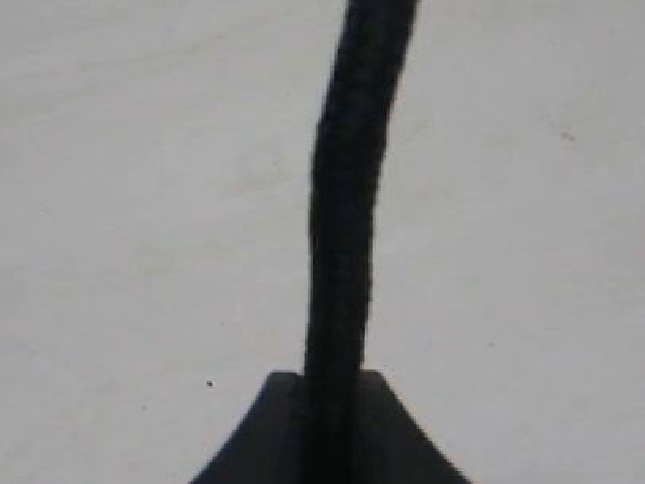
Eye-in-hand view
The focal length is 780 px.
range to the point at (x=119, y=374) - 219 mm
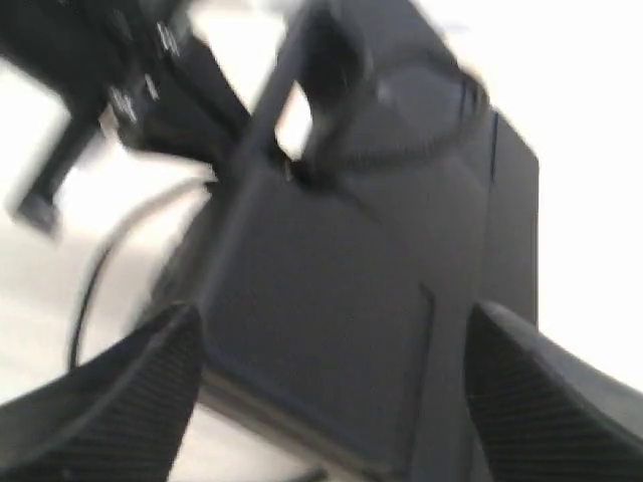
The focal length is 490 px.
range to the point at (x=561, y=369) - 85 mm
